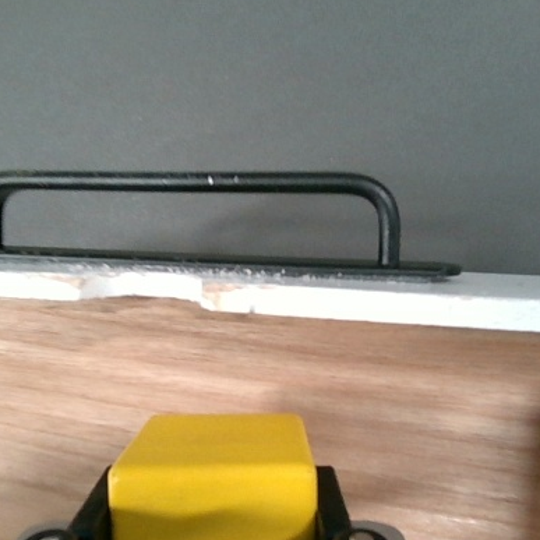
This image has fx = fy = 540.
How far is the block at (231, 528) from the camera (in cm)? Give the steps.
Physical span ≈ 4.8 cm
Edges: (113, 528), (313, 528)
Span in the image = 313 - 113 = 200 px
Depth = focal length × physical span / span in the image = 540 × 4.8 / 200 = 13.0 cm
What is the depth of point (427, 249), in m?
0.318
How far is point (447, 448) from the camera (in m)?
0.219
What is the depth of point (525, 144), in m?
0.296
